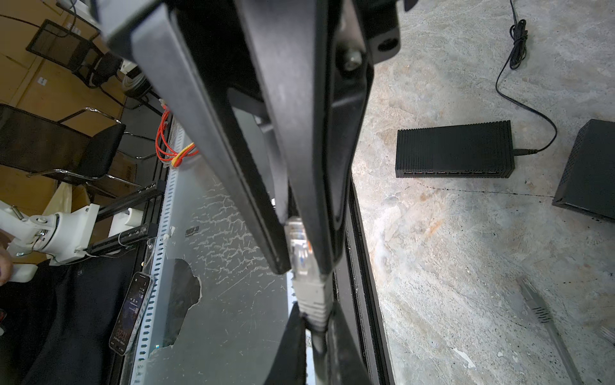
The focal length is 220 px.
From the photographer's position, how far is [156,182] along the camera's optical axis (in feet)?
1.948

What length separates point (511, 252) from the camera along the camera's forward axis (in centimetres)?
26.1

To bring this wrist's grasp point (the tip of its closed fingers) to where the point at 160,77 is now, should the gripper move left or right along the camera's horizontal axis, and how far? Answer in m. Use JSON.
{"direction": "left", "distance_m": 0.041}

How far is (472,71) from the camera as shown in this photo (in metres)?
0.353

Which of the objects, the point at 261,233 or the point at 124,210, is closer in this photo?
the point at 261,233

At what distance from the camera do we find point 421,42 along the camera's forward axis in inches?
16.21

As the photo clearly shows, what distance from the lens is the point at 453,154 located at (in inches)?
11.76

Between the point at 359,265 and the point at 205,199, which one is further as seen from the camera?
the point at 205,199

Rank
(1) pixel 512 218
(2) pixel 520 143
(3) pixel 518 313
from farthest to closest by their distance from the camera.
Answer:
(2) pixel 520 143, (1) pixel 512 218, (3) pixel 518 313

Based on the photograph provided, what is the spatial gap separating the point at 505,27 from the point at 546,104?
0.151 metres

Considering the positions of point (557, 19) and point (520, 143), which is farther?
point (557, 19)

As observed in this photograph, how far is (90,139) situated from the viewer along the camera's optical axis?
1.967 metres

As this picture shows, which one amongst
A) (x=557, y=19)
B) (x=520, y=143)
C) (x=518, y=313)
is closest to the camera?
(x=518, y=313)

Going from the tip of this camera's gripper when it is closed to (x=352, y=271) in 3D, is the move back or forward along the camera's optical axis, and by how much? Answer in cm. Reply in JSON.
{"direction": "forward", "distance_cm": 24.1}

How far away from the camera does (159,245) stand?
53.7 centimetres

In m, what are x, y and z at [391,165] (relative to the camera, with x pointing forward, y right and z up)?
(0.358, 0.124, 0.036)

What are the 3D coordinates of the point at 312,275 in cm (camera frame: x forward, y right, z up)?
(7.4, -0.1, -2.8)

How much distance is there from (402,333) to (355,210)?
169 mm

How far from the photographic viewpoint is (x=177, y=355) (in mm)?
409

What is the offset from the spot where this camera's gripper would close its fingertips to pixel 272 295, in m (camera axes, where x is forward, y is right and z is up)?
(0.272, -0.073, -0.119)

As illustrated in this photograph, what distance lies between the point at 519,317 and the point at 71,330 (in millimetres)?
950

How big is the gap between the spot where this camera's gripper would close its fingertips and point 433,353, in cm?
25.6

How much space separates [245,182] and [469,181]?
1.097 ft

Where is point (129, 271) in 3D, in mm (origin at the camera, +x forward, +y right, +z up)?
(554, -481, -199)

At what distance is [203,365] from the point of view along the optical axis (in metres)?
0.379

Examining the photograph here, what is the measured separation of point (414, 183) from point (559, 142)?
176 millimetres

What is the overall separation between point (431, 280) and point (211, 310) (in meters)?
0.386
